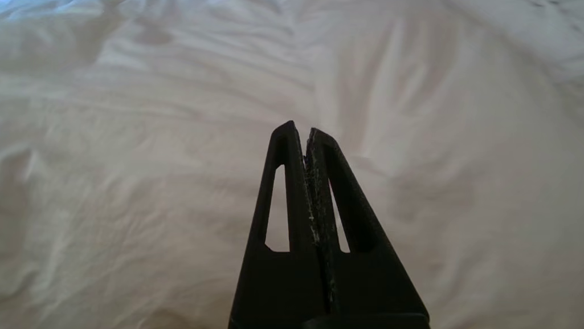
Q1. Tell which is farther away: the spot at pixel x=199, y=145 or the spot at pixel x=578, y=86.
A1. The spot at pixel x=578, y=86.

Q2. Roughly how far is the spot at pixel x=199, y=145 from the spot at pixel x=550, y=252 in the actual scene?
A2. 323 mm.

Q3. Please compare the spot at pixel x=567, y=70 and the spot at pixel x=515, y=57 and say which is nearer to the camera.
A3. The spot at pixel x=515, y=57.

Q4. How far into the scene is the spot at pixel x=6, y=224, counting from the camera?
A4. 322 mm.

Q5. From where this photo was taken, how far away is the spot at pixel x=550, y=252?
A5. 311 mm.

Q6. Estimate the distance from the camera to the spot at pixel x=120, y=267.
A6. 320 mm.

